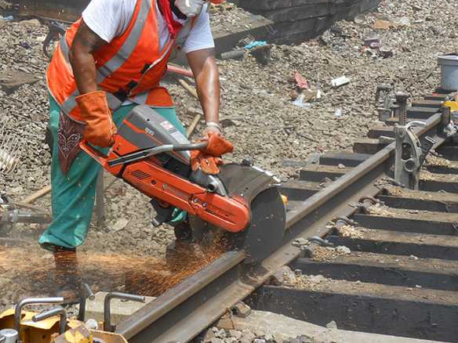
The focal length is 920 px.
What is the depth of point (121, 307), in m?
4.230
